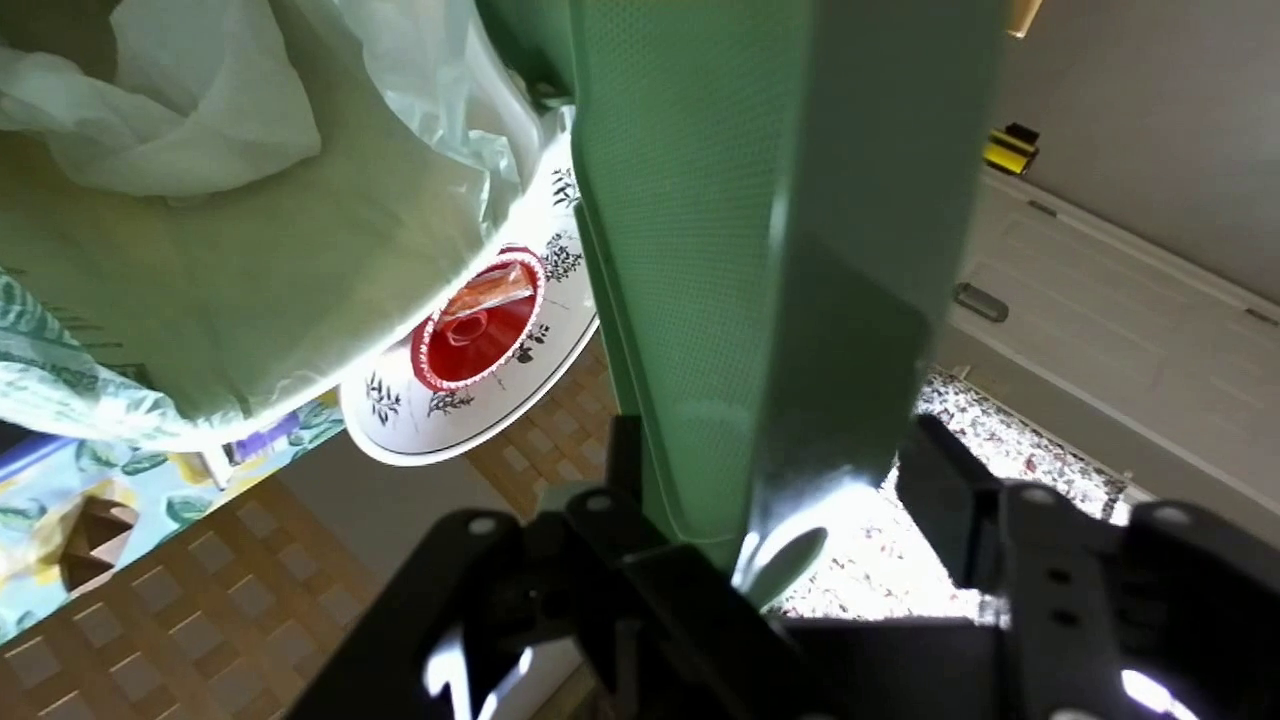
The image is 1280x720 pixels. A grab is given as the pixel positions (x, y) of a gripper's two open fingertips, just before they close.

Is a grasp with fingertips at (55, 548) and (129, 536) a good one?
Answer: Yes

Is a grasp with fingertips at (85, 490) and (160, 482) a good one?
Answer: No

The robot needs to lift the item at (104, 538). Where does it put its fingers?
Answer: [[39, 548], [142, 534]]

